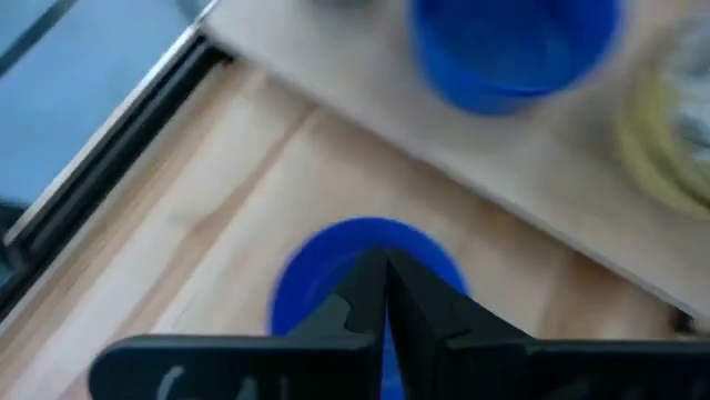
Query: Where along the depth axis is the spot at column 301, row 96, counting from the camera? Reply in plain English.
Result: Looking through the camera, the spot at column 301, row 96 is about 296 millimeters away.
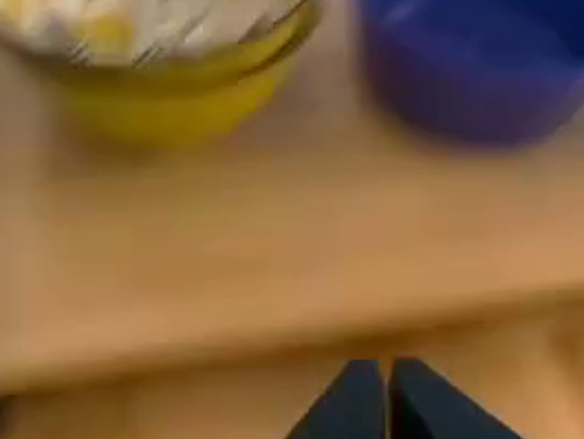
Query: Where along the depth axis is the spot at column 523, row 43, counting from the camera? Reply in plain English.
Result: Looking through the camera, the spot at column 523, row 43 is about 322 millimeters away.
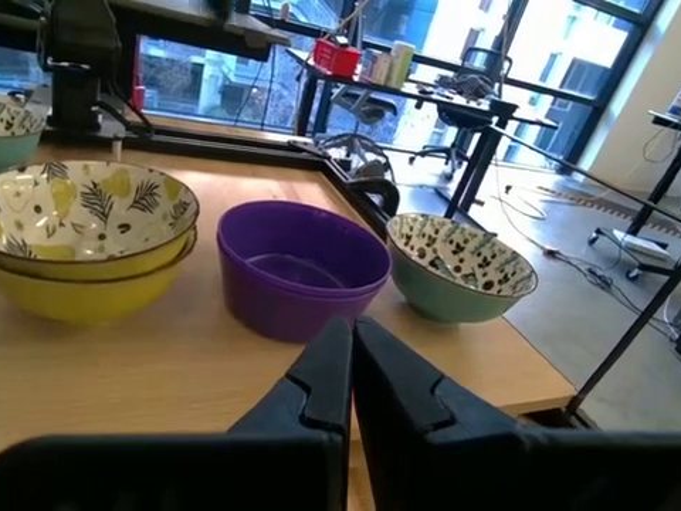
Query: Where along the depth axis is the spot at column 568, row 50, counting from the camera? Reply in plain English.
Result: Looking through the camera, the spot at column 568, row 50 is about 3745 millimeters away.
